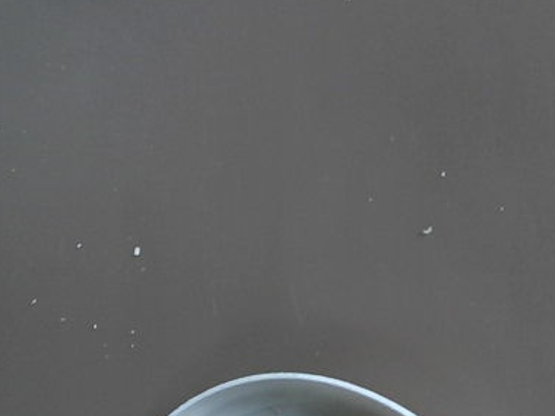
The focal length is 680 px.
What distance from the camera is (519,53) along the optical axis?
0.866 feet

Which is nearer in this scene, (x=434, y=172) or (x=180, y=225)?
(x=434, y=172)

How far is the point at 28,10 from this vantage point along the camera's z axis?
417 millimetres

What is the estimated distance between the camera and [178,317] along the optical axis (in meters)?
0.327

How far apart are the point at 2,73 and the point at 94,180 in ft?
0.349

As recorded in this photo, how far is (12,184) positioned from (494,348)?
286 mm

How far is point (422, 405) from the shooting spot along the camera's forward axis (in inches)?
10.28

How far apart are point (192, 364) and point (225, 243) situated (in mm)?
59

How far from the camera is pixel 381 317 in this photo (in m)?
0.276

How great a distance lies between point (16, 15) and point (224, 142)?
17.9cm

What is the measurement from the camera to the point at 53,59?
15.74 inches

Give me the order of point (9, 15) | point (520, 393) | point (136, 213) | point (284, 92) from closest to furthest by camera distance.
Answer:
point (520, 393)
point (284, 92)
point (136, 213)
point (9, 15)

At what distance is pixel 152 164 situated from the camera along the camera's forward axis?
13.79 inches

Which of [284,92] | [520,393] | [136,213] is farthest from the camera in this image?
[136,213]

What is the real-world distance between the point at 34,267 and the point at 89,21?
0.460 ft

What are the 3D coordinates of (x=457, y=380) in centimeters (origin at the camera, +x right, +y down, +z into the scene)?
(7.0, 6.7, 25.6)

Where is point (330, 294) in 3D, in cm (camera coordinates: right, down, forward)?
(2.3, 3.7, 28.9)

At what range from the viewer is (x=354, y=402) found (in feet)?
0.887

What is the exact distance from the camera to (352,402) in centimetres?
27.1

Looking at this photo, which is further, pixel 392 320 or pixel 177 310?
pixel 177 310

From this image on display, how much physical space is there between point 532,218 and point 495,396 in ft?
0.227

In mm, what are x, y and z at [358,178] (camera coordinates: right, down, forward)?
(35, -13, 291)

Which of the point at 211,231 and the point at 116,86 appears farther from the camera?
the point at 116,86
